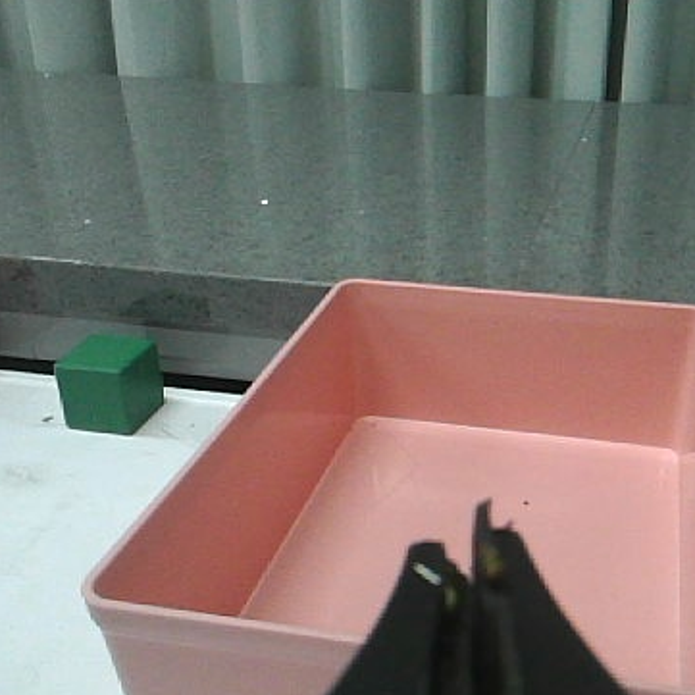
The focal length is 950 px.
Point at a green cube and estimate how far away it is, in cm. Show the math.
Position in the image: (112, 387)
Opposite edges: (108, 335), (108, 432)
Apparent span = 432 - 335 = 97 px
Actual span ≈ 6.7 cm
Depth = focal length × actual span / apparent span = 950 × 6.7 / 97 = 65.6 cm
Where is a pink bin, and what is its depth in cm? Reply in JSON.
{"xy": [414, 403], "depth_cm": 63.8}
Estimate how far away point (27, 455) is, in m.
0.620
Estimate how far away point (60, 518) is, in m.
0.561
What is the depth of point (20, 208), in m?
0.774
